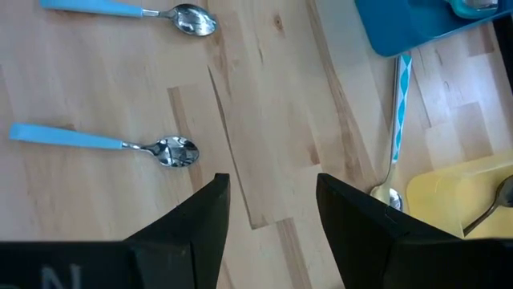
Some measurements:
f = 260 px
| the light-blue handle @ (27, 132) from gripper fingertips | 23 cm. |
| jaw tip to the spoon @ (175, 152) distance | 15 cm. |
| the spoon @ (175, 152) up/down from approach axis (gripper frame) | Down 4 cm. |
